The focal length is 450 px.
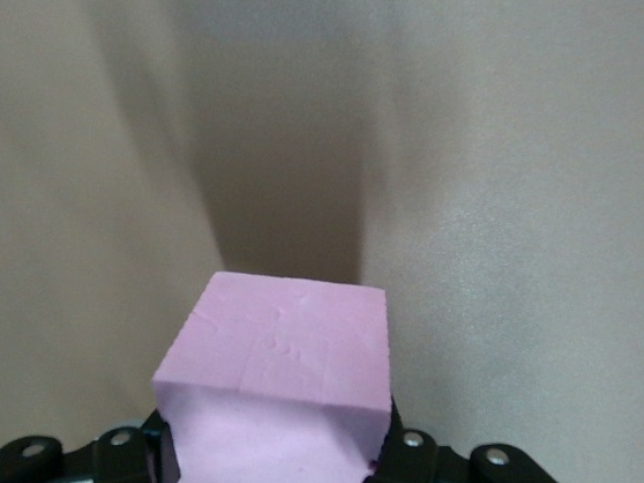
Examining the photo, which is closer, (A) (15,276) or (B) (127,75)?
(B) (127,75)

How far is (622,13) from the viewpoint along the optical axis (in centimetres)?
15.7

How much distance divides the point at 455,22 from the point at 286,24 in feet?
0.21

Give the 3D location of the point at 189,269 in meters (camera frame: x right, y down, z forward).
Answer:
(-0.068, 0.015, 0.229)

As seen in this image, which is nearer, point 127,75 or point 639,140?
point 639,140

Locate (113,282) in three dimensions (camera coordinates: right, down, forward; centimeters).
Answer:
(-11.4, 2.2, 24.1)

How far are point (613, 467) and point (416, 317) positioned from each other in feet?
0.43

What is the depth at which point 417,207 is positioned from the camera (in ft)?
0.64

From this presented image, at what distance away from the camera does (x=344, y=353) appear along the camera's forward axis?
0.430 feet

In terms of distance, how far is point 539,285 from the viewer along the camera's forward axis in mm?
200

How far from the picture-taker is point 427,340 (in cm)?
22.0

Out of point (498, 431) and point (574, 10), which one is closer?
point (574, 10)

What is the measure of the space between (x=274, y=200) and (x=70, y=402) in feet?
0.67

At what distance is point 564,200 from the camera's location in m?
0.18

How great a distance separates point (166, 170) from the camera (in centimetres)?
21.0

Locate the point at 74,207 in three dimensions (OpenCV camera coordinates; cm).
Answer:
(-12.8, -1.8, 22.7)

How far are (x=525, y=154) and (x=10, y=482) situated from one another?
192 millimetres

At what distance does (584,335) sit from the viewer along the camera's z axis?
0.20 metres

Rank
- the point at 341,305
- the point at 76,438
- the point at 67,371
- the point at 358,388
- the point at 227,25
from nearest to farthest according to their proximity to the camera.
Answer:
the point at 358,388 → the point at 341,305 → the point at 227,25 → the point at 67,371 → the point at 76,438

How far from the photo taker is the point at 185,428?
0.12 metres

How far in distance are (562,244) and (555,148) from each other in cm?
4.1

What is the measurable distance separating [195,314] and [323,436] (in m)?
0.06

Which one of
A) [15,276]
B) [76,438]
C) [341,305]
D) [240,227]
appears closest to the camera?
[341,305]
